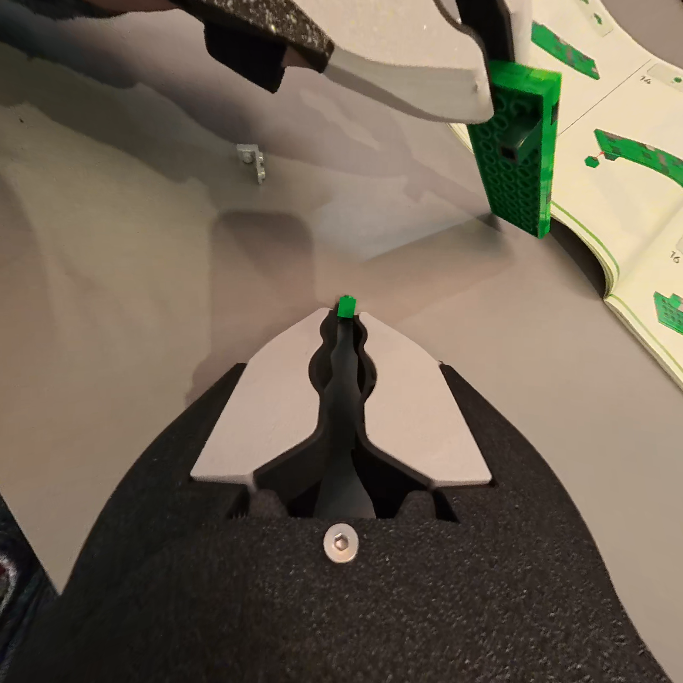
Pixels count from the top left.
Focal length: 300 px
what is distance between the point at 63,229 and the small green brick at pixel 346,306 0.13 m
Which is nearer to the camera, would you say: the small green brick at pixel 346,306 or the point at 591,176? The small green brick at pixel 346,306
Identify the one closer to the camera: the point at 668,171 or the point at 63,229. The point at 63,229
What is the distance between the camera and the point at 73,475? 0.12 m
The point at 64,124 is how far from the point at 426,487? 0.21 m
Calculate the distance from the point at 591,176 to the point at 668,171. 0.05 m
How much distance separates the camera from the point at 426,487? 0.06 m
